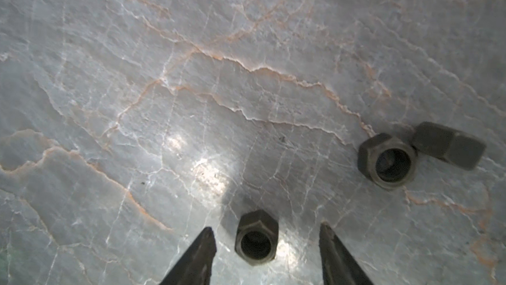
(1) If the dark nut at (x=442, y=142) swapped spots with whatever lies at the centre of the frame, would the centre item head left or right?
Solution: right
(2) Is the dark nut at (x=442, y=142) lost if only the left half of the frame is kept?
Solution: yes
